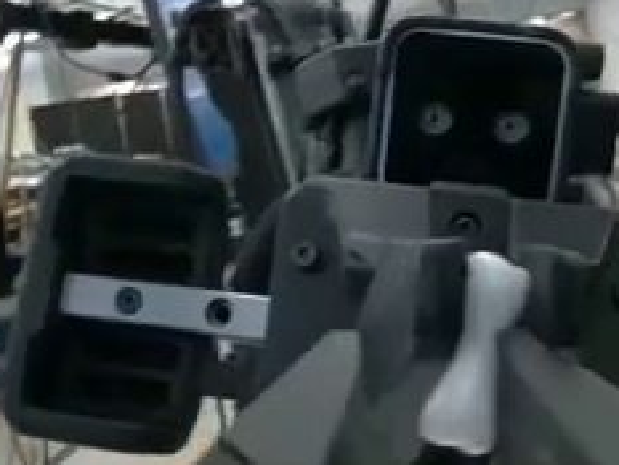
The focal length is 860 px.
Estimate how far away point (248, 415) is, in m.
0.08
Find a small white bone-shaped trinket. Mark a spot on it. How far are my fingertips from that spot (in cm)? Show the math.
Where the fingertips would meet: at (433, 371), depth ≈ 11.0 cm
Small white bone-shaped trinket: at (476, 352), depth ≈ 10.9 cm
Ahead = object depth - fingertip depth = 10.9 - 11.0 = -0.1 cm
Right of the fingertips ≈ 0.6 cm
Down from the fingertips ≈ -0.2 cm
Total distance = √(ahead² + right² + down²) = √((-0.1)² + 0.6² + (-0.2)²) = 0.6 cm
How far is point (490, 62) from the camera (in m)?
0.21
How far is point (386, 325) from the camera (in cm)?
12.0
